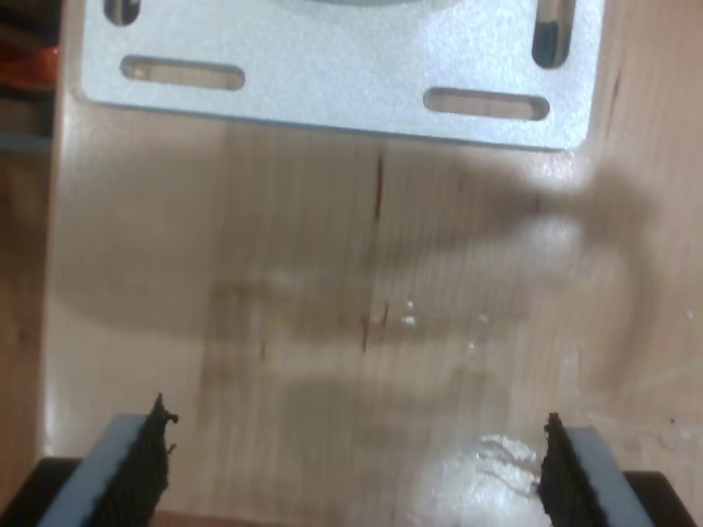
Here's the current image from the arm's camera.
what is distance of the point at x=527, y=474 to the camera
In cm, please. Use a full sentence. From the lens, the point at x=527, y=474 is about 18.3 cm away.
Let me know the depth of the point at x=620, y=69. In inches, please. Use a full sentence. From where the picture was taken, the point at x=620, y=69 is about 6.7 in away.
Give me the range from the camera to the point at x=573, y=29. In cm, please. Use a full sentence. The point at x=573, y=29 lies at roughly 16.6 cm from the camera.
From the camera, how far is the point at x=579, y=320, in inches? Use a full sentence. The camera is separated from the point at x=579, y=320 by 7.0 in.
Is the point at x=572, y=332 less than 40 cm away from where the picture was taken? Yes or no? yes
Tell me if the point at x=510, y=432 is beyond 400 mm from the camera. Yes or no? no
